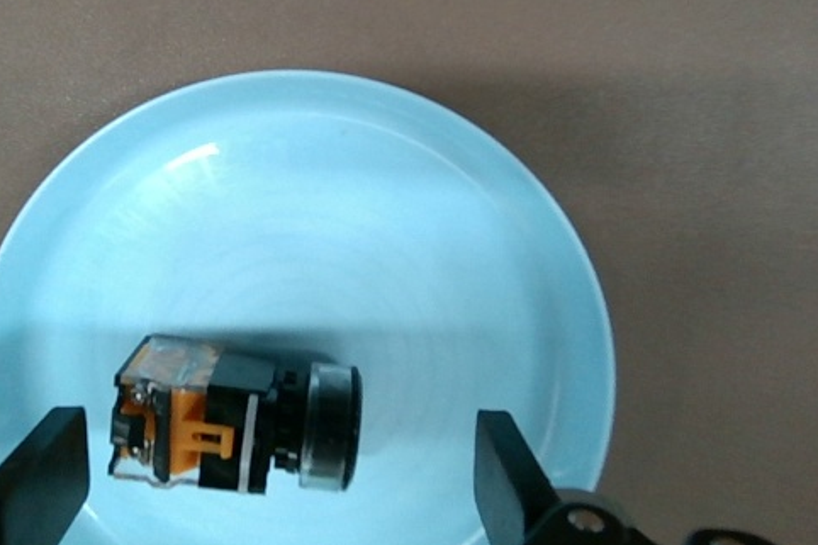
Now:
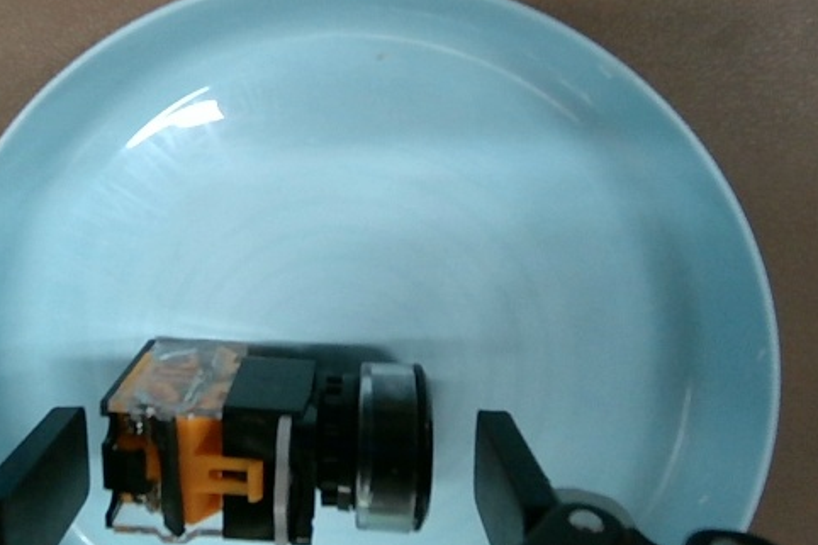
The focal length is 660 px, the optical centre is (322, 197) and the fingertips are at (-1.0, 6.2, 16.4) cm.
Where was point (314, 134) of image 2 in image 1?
[288, 186]
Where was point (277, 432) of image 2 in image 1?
[247, 406]
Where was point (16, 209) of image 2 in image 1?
[52, 226]
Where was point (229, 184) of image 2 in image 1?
[220, 217]
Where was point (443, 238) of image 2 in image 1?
[378, 269]
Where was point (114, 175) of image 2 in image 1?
[131, 205]
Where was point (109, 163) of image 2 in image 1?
[128, 195]
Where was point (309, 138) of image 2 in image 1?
[284, 188]
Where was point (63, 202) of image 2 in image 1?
[88, 223]
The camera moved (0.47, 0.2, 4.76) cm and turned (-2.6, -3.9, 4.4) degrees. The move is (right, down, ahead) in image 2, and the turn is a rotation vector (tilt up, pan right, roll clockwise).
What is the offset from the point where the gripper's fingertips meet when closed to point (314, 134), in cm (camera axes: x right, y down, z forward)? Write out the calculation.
Same point in image 1: (288, 186)
Lens distortion: small
With the camera's turn undone = (288, 186) rotated by (2.6, 3.9, -4.4) degrees = (331, 157)
Shift in y = 157 - 134 = 23 px
Pixels from centre = 157 - 197 = -40 px
Depth = (focal length * move down - pixels from centre * move ahead) / shift = (660 * 0.2 - (-40) * 4.76) / 23 = (132 - (-190.4)) / 23 = 322.4 / 23 = 14.0 cm
Right of the camera = (x - centre x) * depth / focal length = (314 - 322) * 14.0 / 660 = -0.2 cm
Down from the camera = (y - centre y) * depth / focal length = (134 - 197) * 14.0 / 660 = -1.3 cm
From the fingertips = (right, down, depth) - fingertips = (-0.2, -1.3, 14.0) - (-1.0, 6.2, 16.4) = (0.8, -7.5, -2.4) cm
Would closing now pinch that exact spot? no
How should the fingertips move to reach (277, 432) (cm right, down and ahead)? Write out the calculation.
Same point in image 1: (247, 406)
Lens distortion: small
With the camera's turn undone = (247, 406) rotated by (2.6, 3.9, -4.4) degrees = (308, 376)
Shift in y = 376 - 432 = -56 px
Pixels from centre = 376 - 197 = 179 px
Depth = (focal length * move down - pixels from centre * move ahead) / shift = (660 * 0.2 - 179 * 4.76) / (-56) = (132 - 852.04) / (-56) = -720.04 / (-56) = 12.9 cm
Right of the camera = (x - centre x) * depth / focal length = (277 - 322) * 12.9 / 660 = -0.9 cm
Down from the camera = (y - centre y) * depth / focal length = (432 - 197) * 12.9 / 660 = 4.6 cm
From the fingertips = (right, down, depth) - fingertips = (-0.9, 4.6, 12.9) - (-1.0, 6.2, 16.4) = (0.1, -1.6, -3.5) cm
Would closing now pinch that exact spot? no
